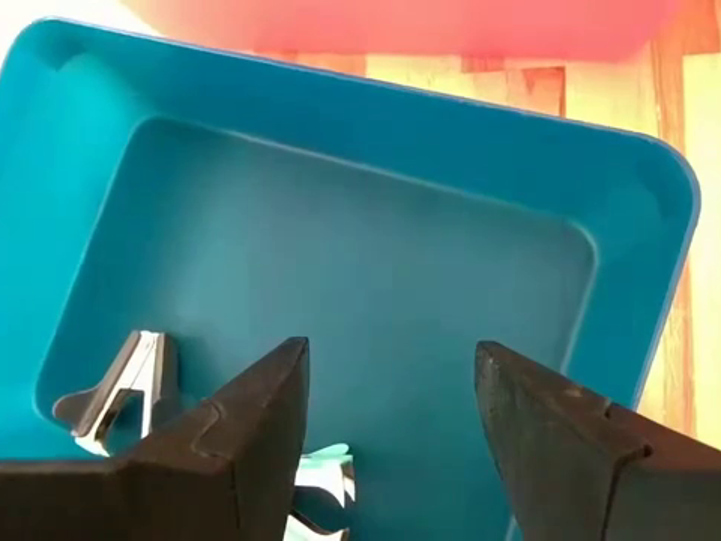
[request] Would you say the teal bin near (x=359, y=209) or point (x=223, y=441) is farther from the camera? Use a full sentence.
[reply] Seen from the camera, of the teal bin near (x=359, y=209) and point (x=223, y=441) the further one is the teal bin near (x=359, y=209).
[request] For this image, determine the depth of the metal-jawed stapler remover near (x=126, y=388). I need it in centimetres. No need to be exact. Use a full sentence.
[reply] The camera is separated from the metal-jawed stapler remover near (x=126, y=388) by 21 cm.
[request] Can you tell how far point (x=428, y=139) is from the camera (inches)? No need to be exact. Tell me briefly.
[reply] The distance from the camera to point (x=428, y=139) is 7 in.
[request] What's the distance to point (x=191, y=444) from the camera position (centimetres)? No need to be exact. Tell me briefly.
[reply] Measured from the camera, point (x=191, y=444) is 6 cm away.
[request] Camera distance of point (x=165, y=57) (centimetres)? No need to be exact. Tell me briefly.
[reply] Point (x=165, y=57) lies at roughly 18 cm from the camera.
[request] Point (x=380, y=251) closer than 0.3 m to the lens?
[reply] yes
